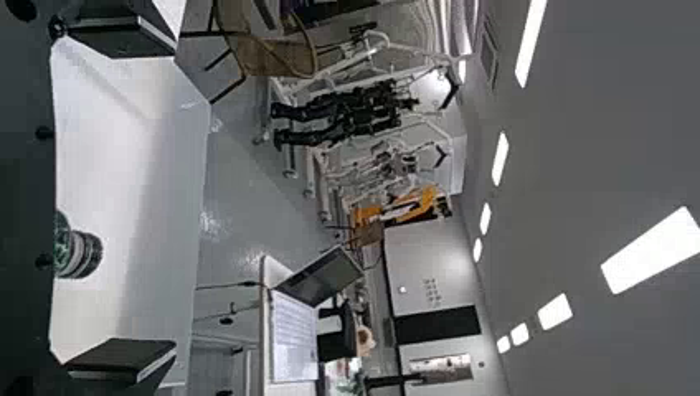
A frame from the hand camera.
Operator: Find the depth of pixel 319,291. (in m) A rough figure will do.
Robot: Looks like 1.2 m.
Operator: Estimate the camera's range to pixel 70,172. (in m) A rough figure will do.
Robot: 0.4 m or so.
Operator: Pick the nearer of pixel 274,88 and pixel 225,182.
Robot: I'd say pixel 225,182.
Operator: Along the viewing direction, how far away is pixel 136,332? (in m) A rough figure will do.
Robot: Looks like 0.4 m.
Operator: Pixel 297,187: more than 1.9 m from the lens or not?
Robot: yes
